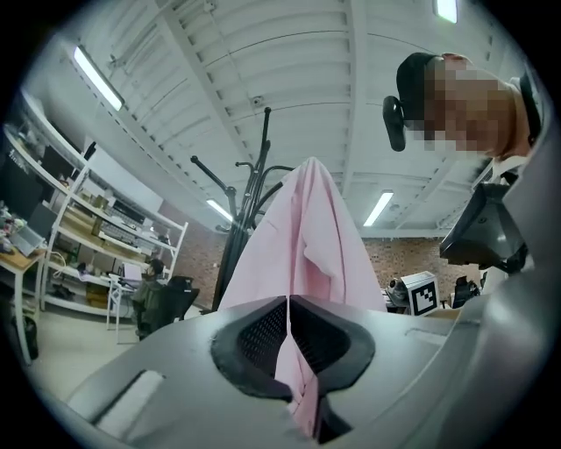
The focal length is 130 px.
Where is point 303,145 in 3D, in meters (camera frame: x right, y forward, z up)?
(0.270, 1.564, 1.072)

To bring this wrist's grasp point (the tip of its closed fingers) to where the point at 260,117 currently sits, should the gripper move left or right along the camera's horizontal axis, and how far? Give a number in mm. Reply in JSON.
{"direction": "left", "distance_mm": 265}

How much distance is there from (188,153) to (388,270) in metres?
4.637

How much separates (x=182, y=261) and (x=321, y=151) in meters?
4.963

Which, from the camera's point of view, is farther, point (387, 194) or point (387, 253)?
point (387, 253)

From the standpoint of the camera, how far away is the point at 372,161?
1582 mm

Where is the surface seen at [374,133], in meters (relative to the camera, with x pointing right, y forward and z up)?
(1.105, 1.216, 1.127)

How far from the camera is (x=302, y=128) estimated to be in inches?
53.31

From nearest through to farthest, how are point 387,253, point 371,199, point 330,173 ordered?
1. point 330,173
2. point 371,199
3. point 387,253

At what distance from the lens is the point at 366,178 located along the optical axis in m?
1.889

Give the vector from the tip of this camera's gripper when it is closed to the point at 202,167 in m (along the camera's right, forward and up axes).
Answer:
(-0.236, 0.216, 0.224)

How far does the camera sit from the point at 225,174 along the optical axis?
2.182 meters

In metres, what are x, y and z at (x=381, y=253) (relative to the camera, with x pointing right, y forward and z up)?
(2.358, 2.722, -0.621)

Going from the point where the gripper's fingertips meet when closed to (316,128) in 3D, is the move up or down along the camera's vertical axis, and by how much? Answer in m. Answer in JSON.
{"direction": "up", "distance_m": 1.217}

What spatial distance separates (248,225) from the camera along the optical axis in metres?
0.330

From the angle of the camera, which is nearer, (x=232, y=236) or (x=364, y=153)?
(x=232, y=236)

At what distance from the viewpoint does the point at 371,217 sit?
7.218ft

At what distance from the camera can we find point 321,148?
1575 millimetres

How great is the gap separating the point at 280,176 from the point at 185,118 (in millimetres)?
1659

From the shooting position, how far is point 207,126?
53.49 inches

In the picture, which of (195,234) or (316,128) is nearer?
(316,128)

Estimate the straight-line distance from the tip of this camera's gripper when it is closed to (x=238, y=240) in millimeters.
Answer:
224

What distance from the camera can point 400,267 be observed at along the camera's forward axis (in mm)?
2459

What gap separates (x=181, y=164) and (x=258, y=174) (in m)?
2.551

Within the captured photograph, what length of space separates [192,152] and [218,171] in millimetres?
553

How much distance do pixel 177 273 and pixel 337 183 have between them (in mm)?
5231

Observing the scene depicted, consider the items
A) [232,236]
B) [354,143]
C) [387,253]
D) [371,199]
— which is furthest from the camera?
[387,253]
